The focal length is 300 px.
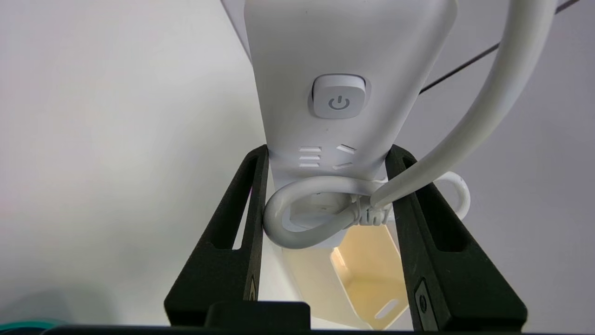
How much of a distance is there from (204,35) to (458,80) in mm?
409

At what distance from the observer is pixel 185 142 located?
407 mm

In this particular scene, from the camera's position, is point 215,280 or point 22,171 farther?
point 22,171

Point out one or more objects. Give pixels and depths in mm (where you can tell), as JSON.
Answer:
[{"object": "power strip", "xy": [343, 70]}, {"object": "white box", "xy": [372, 274], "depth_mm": 444}, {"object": "coiled cord", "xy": [302, 223]}]

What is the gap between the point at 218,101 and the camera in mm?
452

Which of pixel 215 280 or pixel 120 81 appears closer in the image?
pixel 215 280

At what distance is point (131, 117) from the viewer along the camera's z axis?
37.9 cm

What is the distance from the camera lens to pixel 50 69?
34.7cm

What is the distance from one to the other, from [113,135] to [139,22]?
179 mm

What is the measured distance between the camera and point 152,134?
0.387 m

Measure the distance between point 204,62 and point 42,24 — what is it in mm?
191

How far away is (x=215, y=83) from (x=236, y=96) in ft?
0.118

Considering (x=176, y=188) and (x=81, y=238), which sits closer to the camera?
(x=81, y=238)

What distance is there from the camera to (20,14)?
348mm

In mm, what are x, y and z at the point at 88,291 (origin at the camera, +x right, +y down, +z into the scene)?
(-215, 124, 302)

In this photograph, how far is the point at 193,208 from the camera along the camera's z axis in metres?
0.386

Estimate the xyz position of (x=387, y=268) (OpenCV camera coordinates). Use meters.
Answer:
(0.122, 0.137, 0.416)

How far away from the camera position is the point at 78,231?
0.314 meters
